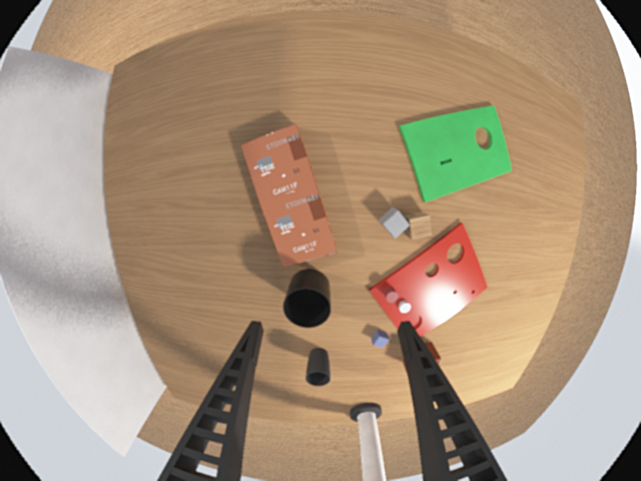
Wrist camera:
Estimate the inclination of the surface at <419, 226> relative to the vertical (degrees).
90°
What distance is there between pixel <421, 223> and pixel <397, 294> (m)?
0.124 meters
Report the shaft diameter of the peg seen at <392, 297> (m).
0.021 meters
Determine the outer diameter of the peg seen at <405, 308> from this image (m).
0.021 meters
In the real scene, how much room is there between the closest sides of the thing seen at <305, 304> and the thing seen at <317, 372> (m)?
0.105 meters
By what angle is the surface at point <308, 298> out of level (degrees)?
0°
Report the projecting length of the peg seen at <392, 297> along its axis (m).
0.022 meters
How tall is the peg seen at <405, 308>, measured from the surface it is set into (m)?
0.010 meters
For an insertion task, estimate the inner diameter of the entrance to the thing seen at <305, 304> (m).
0.070 meters
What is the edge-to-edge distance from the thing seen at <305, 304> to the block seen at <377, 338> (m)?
0.127 meters
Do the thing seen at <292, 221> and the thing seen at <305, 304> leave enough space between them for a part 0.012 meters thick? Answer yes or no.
yes
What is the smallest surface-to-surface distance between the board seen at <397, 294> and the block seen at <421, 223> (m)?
0.030 meters
